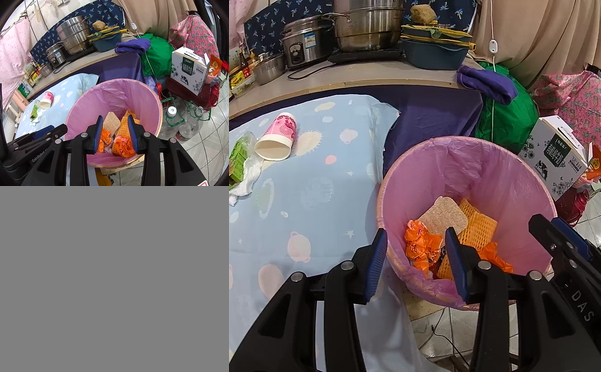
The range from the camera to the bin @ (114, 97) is 31.4 cm.
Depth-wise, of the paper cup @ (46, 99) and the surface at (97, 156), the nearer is the surface at (97, 156).
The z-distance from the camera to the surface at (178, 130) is 54.6 cm.
